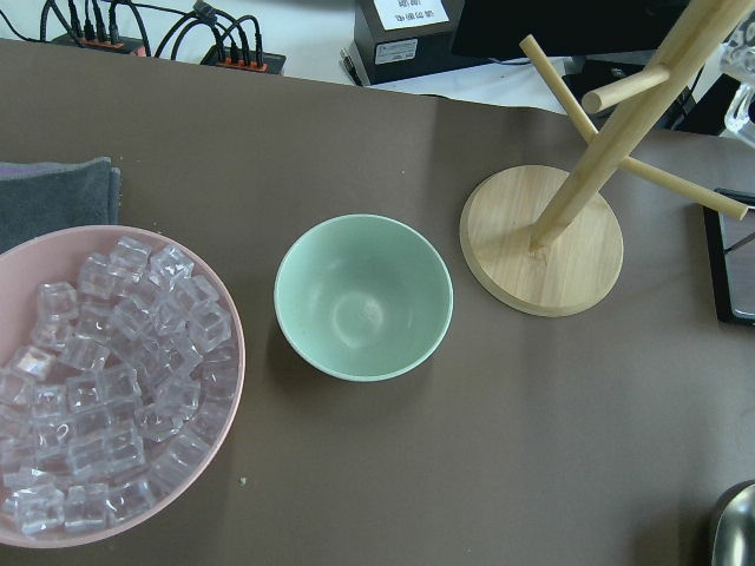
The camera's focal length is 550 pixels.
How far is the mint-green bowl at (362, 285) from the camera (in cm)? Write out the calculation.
Actual size ~ 13.4 cm
Opposite edges: (274, 298), (452, 298)
Size in the image = 452 - 274 = 178 px
Depth = focal length * actual size / size in the image = 550 * 13.4 / 178 = 41.4 cm
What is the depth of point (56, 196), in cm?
47.3
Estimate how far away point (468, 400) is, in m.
0.44
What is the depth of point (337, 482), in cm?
41.1
